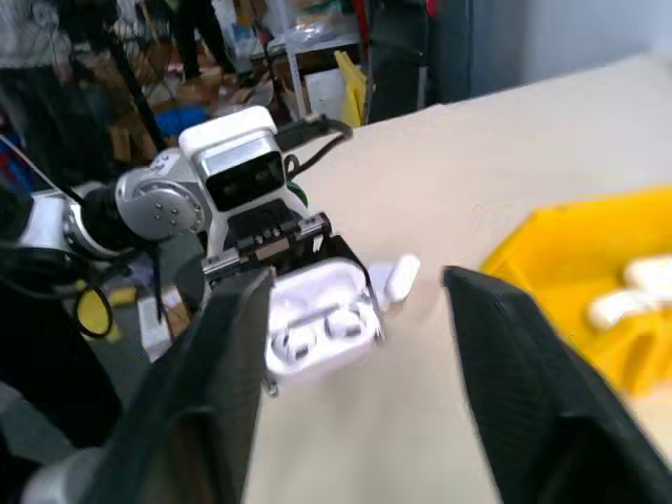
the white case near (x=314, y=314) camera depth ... 17 cm.
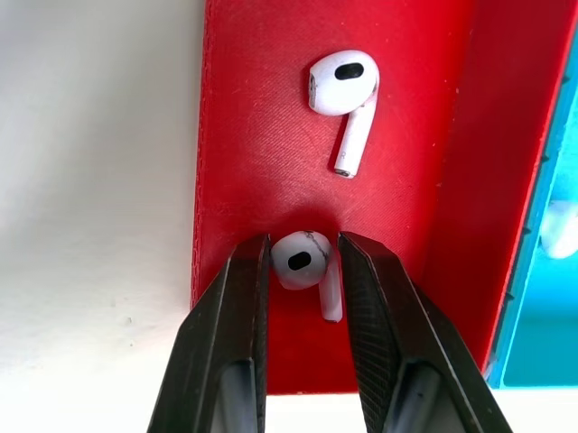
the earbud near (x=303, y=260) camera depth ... 10 cm.
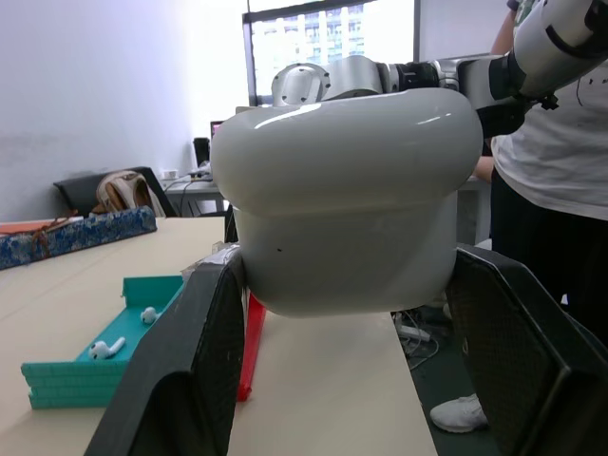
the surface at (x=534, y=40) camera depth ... 27 cm.
